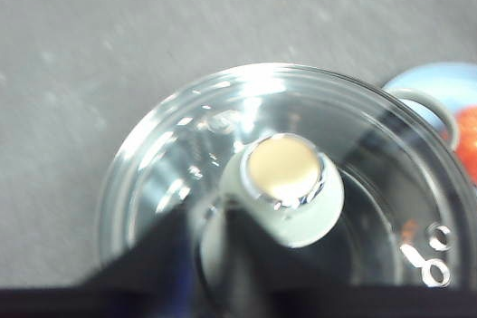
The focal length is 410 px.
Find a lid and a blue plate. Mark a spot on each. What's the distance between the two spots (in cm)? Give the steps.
Lid: at (405, 224), depth ≈ 30.4 cm
Blue plate: at (461, 85), depth ≈ 46.3 cm
Difference across the image ≈ 18.1 cm
Depth difference = 46.3 − 30.4 = 15.9 cm
Total distance = √(difference across the image² + depth difference²) = √(18.1² + 15.9²) = 24.1 cm
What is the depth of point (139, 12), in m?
0.585
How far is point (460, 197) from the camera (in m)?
0.260
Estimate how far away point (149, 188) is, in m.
0.314
